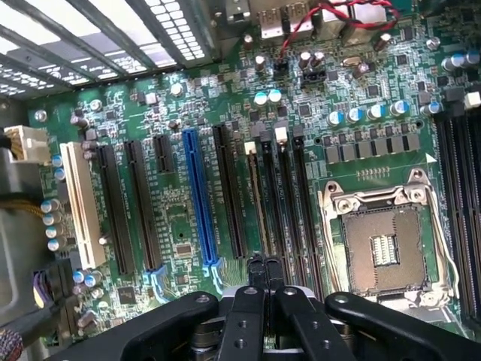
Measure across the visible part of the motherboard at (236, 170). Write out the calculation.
Real size ≈ 27.7 cm
Opposite edges: (39, 171), (441, 169)
Size in the image = √((441 − 39)² + (171 − 169)²) = 402 px
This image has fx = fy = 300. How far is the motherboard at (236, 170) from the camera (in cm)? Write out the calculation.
Distance = focal length × real size ÷ size in the image = 300 × 27.7 ÷ 402 = 20.7 cm
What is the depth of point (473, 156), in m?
0.188
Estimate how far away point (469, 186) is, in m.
0.187
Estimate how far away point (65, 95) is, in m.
0.207
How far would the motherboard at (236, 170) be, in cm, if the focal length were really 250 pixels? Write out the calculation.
Distance = focal length × real size ÷ size in the image = 250 × 27.7 ÷ 402 = 17.2 cm
